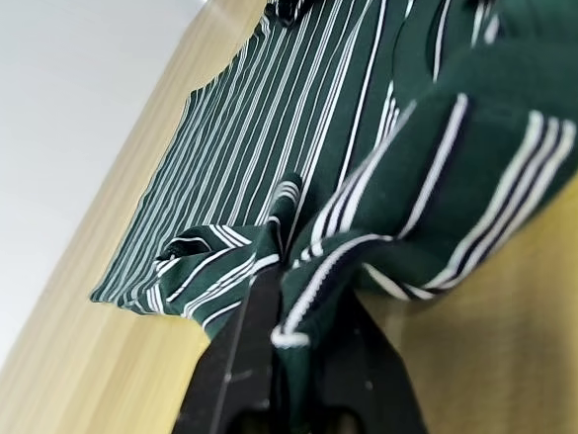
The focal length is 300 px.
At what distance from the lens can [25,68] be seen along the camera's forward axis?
0.60 m

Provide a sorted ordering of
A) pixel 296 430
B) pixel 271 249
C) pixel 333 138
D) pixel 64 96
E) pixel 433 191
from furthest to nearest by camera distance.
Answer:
pixel 64 96
pixel 333 138
pixel 271 249
pixel 433 191
pixel 296 430

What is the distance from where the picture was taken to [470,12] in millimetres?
144

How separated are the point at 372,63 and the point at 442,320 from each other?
0.445 ft

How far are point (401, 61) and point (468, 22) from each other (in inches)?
1.29

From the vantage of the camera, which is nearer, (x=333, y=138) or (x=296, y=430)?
(x=296, y=430)

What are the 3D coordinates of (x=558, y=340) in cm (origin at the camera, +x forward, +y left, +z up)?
(7.9, -7.5, -3.4)

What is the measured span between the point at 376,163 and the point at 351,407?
6.1 centimetres

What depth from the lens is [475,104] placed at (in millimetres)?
79

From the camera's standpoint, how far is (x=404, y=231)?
0.08m

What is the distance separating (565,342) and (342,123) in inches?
5.04

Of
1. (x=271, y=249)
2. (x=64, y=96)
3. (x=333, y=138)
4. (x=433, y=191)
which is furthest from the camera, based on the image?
(x=64, y=96)

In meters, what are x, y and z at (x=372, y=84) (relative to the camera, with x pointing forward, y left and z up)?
(0.159, -0.043, 0.068)

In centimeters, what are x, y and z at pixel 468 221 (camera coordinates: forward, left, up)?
(8.1, -4.9, -0.1)

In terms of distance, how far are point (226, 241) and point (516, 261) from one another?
0.14 m

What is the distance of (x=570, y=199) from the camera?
0.305ft

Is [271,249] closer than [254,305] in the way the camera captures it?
No

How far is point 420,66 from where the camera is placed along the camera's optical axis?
0.465ft

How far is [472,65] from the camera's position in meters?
0.10

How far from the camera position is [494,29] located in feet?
0.33

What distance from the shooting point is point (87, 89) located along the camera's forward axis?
2.212ft

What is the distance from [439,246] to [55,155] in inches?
29.83

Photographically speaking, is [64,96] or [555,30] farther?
[64,96]
